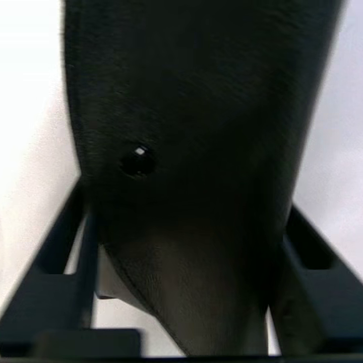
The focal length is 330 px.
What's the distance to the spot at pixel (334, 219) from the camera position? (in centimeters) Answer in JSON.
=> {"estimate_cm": 14.4}
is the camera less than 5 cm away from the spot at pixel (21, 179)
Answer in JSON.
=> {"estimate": false}
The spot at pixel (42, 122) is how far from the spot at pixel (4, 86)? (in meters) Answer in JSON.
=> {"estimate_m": 0.017}
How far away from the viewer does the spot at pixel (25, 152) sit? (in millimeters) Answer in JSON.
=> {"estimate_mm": 116}
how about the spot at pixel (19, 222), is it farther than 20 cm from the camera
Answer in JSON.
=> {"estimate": false}
